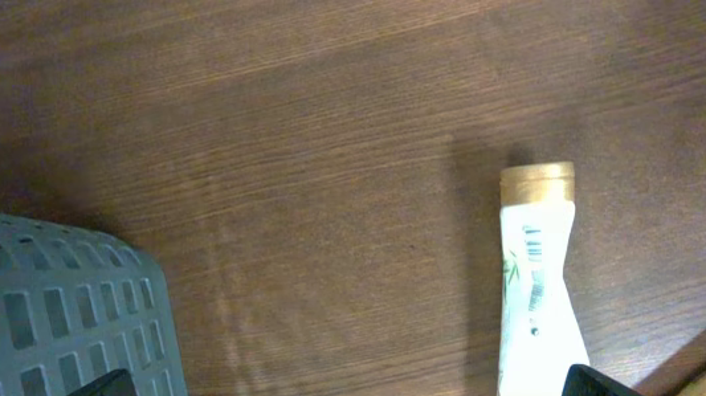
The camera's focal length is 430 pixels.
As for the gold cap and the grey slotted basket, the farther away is the gold cap.
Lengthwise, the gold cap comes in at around 4.6 centimeters.
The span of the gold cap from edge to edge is 2.6 centimeters.
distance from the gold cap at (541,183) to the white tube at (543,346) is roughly 11.2 centimeters
